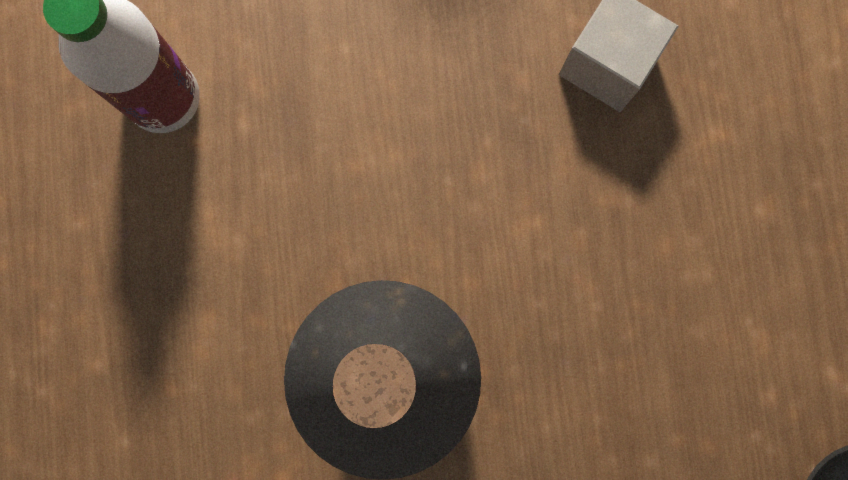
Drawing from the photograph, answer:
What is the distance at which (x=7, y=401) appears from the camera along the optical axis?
0.638 m

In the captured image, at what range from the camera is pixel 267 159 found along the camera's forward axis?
0.659 metres

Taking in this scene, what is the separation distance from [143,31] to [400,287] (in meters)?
0.245

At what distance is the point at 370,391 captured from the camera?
1.092 feet

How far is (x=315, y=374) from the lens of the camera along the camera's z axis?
37.9cm

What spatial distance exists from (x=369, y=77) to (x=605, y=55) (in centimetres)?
17.0

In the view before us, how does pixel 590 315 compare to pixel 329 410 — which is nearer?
pixel 329 410

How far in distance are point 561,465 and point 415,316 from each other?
29.2 centimetres

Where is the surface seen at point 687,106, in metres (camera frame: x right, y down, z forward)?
(0.190, -0.096, 0.665)

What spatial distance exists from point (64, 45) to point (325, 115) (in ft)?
0.641

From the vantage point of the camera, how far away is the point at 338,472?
0.634 m

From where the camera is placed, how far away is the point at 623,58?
0.605m

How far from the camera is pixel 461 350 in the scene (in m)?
0.399

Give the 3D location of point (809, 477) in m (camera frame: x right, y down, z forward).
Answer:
(0.256, 0.158, 0.613)

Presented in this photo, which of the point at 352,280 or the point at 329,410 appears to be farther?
the point at 352,280

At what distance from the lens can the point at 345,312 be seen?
39.3cm

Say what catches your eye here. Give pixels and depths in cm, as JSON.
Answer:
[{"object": "bottle", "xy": [124, 61], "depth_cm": 53.0}]

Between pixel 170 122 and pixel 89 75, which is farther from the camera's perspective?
pixel 170 122
